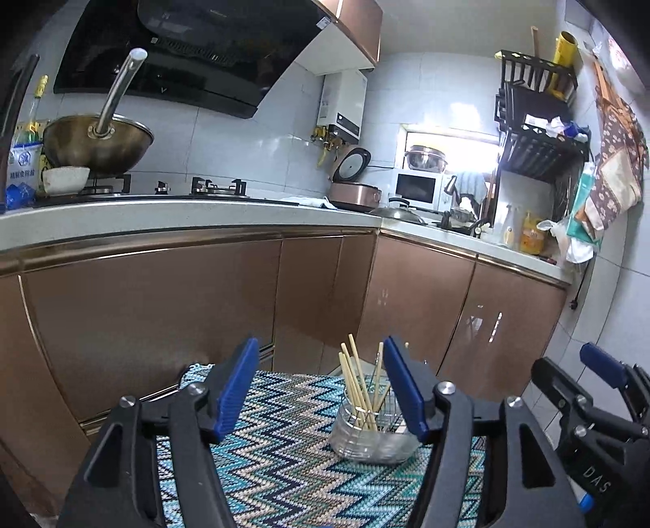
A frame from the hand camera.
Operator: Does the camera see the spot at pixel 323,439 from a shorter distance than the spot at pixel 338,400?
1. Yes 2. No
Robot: 1
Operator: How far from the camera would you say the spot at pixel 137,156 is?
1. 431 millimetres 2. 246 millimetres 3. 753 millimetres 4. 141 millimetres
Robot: 1
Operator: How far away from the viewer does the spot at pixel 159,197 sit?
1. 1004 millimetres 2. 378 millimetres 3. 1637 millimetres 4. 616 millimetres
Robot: 2
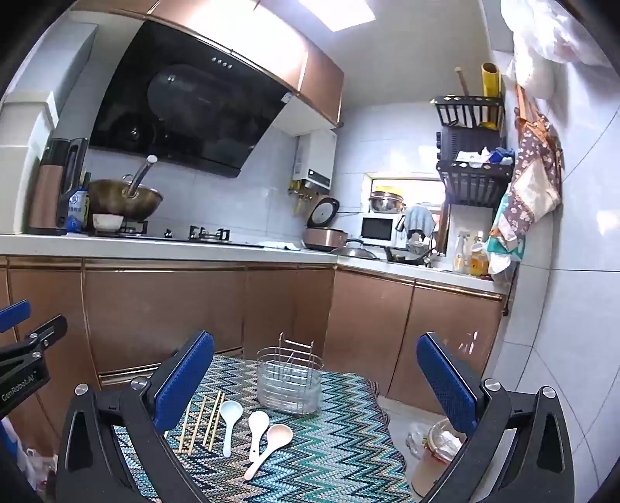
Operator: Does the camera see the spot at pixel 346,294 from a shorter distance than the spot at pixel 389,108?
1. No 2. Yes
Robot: 2
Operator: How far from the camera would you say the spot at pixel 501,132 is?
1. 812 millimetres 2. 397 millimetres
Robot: 1
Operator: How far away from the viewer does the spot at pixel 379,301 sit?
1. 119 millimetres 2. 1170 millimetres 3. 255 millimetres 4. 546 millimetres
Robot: 2
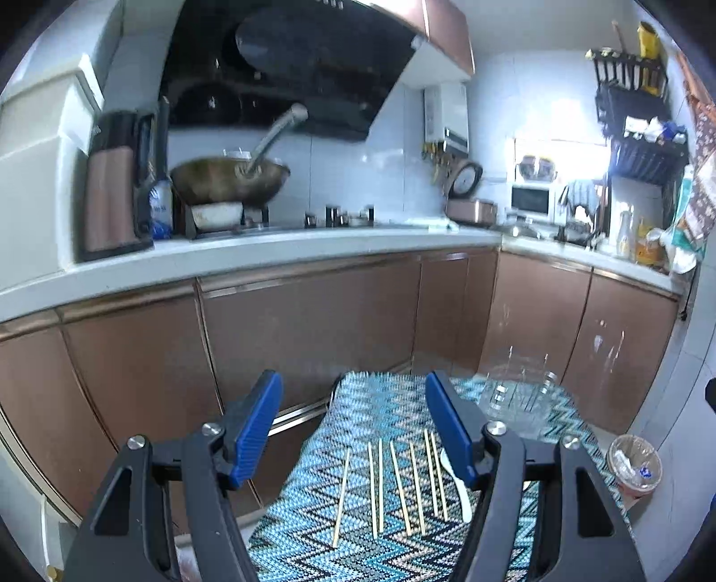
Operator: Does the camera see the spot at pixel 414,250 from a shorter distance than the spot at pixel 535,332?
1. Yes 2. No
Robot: 1
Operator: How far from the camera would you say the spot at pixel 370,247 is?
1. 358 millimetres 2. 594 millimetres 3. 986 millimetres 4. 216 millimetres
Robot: 2
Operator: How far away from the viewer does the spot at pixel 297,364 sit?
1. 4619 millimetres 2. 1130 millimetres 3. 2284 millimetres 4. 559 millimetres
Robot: 4
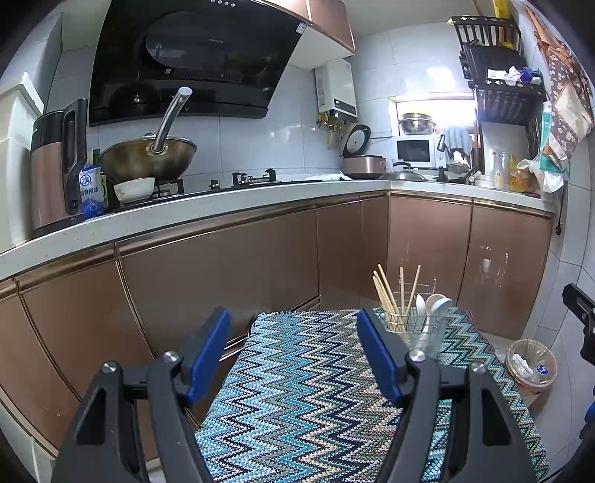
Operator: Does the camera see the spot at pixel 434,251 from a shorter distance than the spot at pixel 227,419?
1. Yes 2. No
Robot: 2
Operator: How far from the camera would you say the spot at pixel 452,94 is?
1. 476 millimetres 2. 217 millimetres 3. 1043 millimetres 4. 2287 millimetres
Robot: 3
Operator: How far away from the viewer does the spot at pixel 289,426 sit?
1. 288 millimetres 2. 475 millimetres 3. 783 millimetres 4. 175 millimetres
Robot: 1
